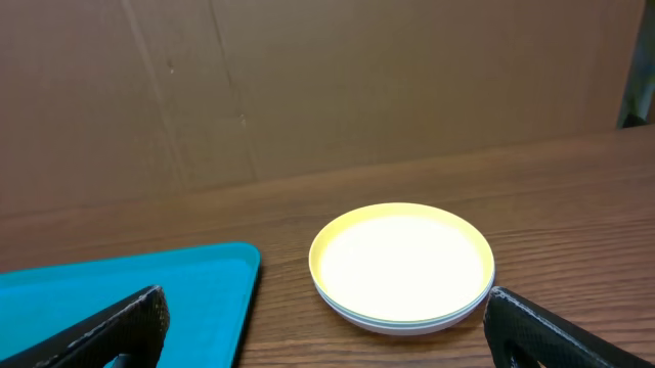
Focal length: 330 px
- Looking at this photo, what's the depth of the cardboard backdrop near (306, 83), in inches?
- 22.9 inches.
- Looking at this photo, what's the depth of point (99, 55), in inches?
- 22.4 inches.
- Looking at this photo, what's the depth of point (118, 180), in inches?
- 26.5 inches.
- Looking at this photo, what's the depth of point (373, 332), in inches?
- 11.7 inches.
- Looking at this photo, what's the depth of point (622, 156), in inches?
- 19.4 inches.
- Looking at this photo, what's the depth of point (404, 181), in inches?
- 21.6 inches.
